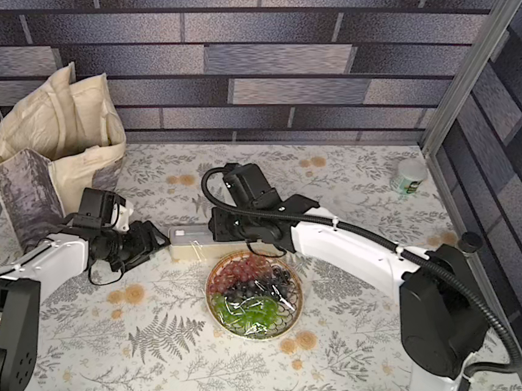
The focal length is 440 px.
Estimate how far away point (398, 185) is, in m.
1.107
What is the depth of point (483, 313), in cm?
43.6
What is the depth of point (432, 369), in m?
0.516
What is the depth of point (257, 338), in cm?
85.1
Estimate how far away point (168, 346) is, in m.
0.883
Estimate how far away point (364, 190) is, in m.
1.137
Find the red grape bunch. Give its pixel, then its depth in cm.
(235, 271), 93.1 cm
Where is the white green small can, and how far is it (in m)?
(412, 171), 1.086 m
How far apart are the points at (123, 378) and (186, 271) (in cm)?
25.6
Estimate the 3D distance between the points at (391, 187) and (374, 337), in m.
0.412
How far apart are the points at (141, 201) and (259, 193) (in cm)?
47.5
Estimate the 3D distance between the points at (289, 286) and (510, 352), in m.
0.514
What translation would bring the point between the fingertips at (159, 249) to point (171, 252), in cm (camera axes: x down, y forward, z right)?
1.5, 5.6, 2.3
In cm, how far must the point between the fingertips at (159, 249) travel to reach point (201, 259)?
9.4
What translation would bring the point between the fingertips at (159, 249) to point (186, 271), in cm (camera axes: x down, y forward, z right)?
5.8, 5.1, 5.7
